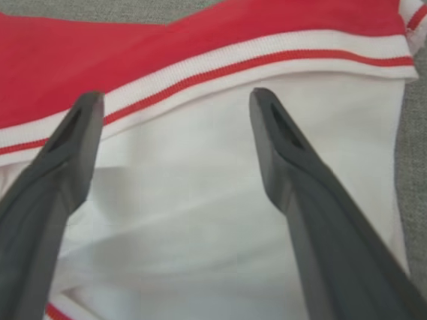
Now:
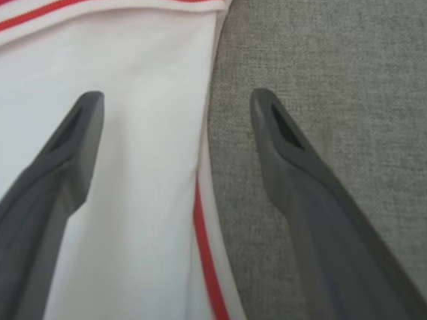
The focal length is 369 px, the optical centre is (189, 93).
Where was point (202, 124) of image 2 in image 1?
[397, 203]
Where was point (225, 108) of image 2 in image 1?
[418, 187]
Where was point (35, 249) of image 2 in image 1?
on the gripper
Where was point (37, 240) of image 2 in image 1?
on the gripper
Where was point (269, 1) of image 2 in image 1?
out of view
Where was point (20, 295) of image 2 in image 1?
on the gripper
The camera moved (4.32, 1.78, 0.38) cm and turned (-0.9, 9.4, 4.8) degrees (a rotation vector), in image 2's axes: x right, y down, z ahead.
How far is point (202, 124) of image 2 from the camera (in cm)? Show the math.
Same point in image 1: (397, 203)
Lens distortion: small
With the camera's turn undone = (397, 203) rotated by (0.9, -9.4, -4.8) degrees = (330, 175)
Parallax in x = 330 − 202 = 128 px
Pixels from centre = 330 − 189 = 141 px
Depth = (focal length × move right − pixels from centre × move ahead) ÷ parallax = (369 × 4.32 − 141 × 0.38) ÷ 128 = (1594.08 − 53.58) ÷ 128 = 1540.5 ÷ 128 = 12.0 cm
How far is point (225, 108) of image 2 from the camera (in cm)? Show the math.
Same point in image 1: (418, 187)
Lens distortion: small
With the camera's turn undone = (418, 187) rotated by (0.9, -9.4, -4.8) degrees = (347, 158)
Parallax in x = 347 − 225 = 122 px
Pixels from centre = 347 − 189 = 158 px
Depth = (focal length × move right − pixels from centre × move ahead) ÷ parallax = (369 × 4.32 − 158 × 0.38) ÷ 122 = (1594.08 − 60.04) ÷ 122 = 1534.04 ÷ 122 = 12.6 cm
